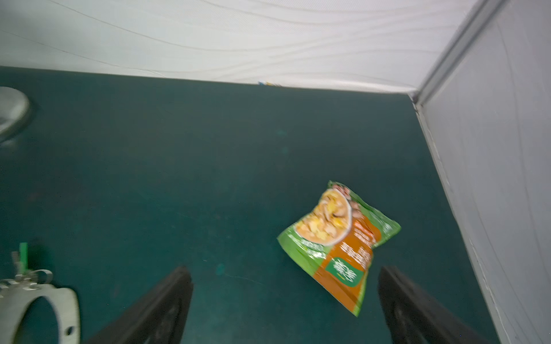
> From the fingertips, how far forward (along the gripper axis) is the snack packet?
15.4 cm
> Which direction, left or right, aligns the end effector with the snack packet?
right
